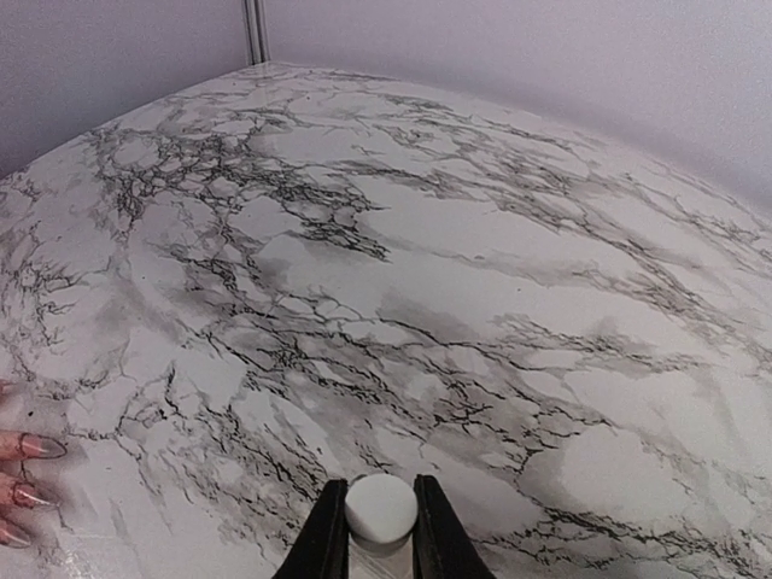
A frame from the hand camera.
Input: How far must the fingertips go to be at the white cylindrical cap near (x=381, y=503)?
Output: Around 1.4 centimetres to the white cylindrical cap near (x=381, y=503).
